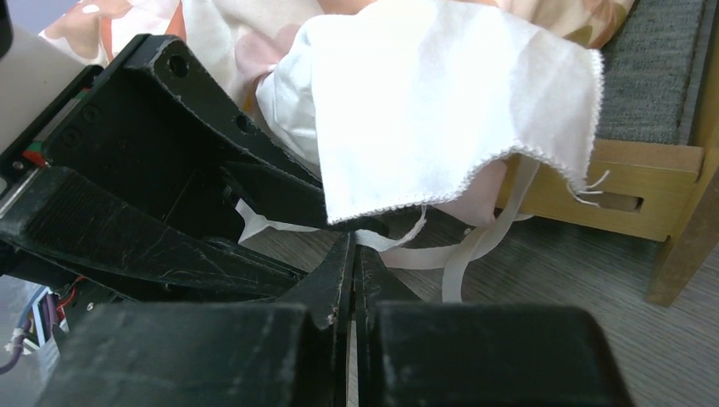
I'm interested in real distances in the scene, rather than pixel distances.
If I drew a straight line from the point at [459, 355] to the point at [97, 115], how long would it be?
=> Approximately 14.1 cm.
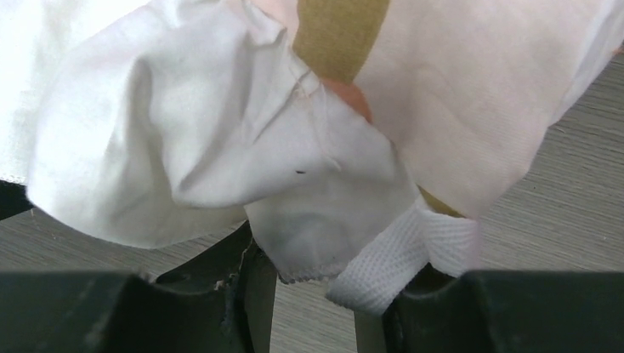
If I drew a straight line from the point at [21, 79] to the point at [615, 142], how long would it be?
=> Approximately 30.1 cm.
